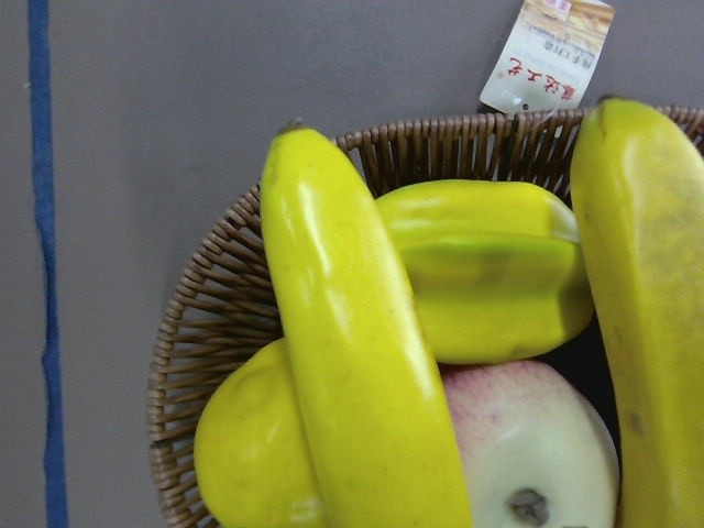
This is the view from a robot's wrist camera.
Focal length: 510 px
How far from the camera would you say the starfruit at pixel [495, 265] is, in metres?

0.172 metres from the camera.

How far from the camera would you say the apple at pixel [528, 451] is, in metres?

0.161 metres from the camera.

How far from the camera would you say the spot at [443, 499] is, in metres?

0.133 metres from the camera.

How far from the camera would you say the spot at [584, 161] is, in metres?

0.166 metres from the camera.

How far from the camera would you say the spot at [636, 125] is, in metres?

0.158 metres from the camera.

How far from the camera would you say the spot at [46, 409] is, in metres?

0.239 metres from the camera.

